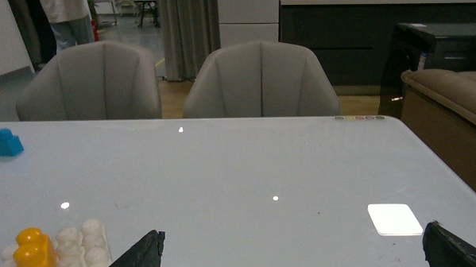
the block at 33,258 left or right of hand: Left.
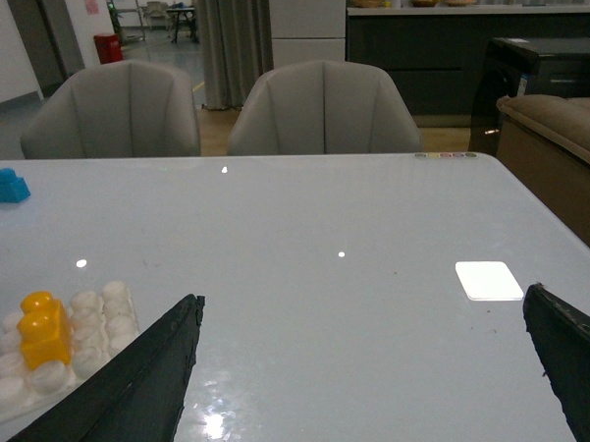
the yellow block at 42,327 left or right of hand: Left.
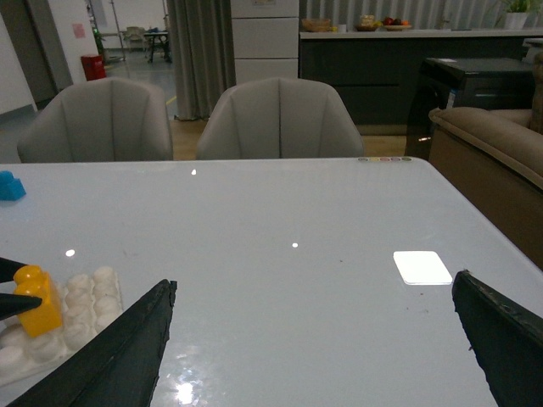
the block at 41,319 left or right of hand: Left.
